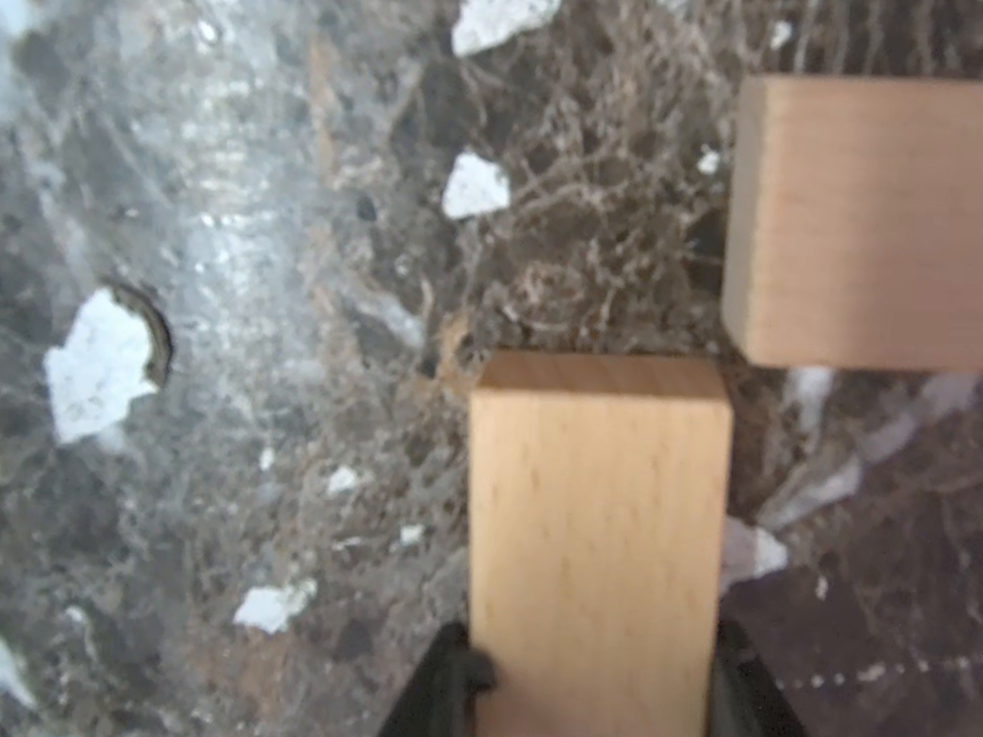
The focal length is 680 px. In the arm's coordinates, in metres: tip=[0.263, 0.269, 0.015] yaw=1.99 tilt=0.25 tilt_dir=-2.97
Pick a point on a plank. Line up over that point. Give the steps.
Plank: pixel (602, 438)
Where the gripper would land: (589, 663)
Offset right in the image ≈ 0.001 m
Offset up in the image ≈ 0.037 m
Image right, in the arm's axes = (cos(yaw), sin(yaw)) = (cos(1.99), sin(1.99)) = (-0.407, 0.913)
Image up, in the arm's axes = (-sin(yaw), cos(yaw)) = (-0.913, -0.407)
Move = offset right × image right + offset up × image up = 0.001 × (-0.407, 0.913) + 0.037 × (-0.913, -0.407) = (-0.034, -0.014) m
New position = tip + move = (0.263, 0.269) + (-0.034, -0.014) = (0.229, 0.255) m
Length of the move = √((-0.034)² + (-0.014)²) = 0.037 m
Lined up before the move (within 0.02 m)? 0.037 ≥ 0.02, so no
